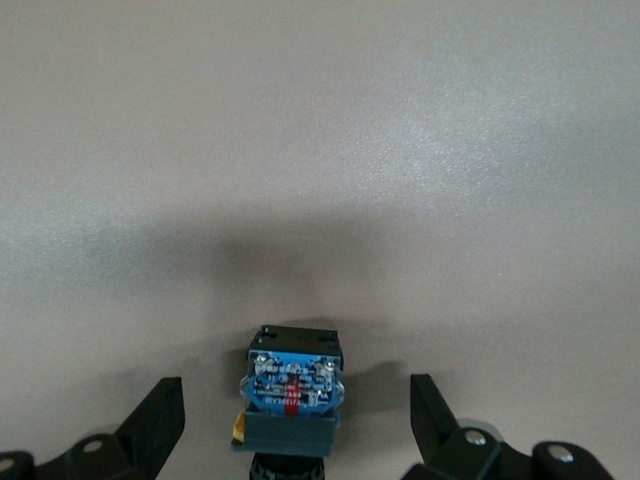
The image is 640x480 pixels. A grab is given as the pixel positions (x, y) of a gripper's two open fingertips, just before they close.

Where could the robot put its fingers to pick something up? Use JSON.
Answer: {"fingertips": [[219, 372], [368, 389]]}

